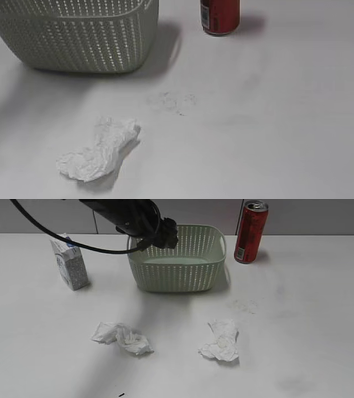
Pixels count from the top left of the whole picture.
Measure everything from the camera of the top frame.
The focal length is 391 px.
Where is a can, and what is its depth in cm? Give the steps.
Position in the image: (219, 5)
Edge pixels: (201, 8), (239, 8)
Apparent span = 239 - 201 = 38 px
Actual span ≈ 5.3 cm
Depth = focal length * actual span / apparent span = 391 * 5.3 / 38 = 54.5 cm
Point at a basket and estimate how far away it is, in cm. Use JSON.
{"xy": [77, 22], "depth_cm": 44.0}
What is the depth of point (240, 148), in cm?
41.8
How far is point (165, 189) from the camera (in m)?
0.389
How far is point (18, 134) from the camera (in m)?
0.453
